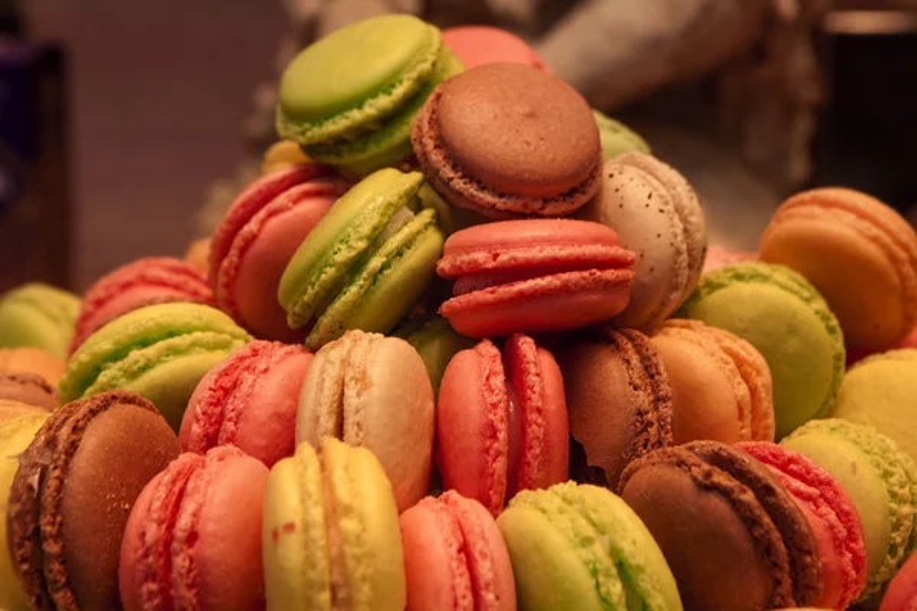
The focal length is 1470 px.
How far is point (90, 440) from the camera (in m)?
0.305
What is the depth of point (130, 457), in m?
0.309
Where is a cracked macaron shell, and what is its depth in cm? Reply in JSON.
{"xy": [153, 355], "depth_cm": 35.1}
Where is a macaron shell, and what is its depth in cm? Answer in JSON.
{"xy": [373, 407], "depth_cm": 31.5}
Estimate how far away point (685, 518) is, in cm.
30.2
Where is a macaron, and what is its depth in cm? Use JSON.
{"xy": [534, 277], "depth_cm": 33.4}
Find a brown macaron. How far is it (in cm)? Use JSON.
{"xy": [509, 142], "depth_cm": 35.0}
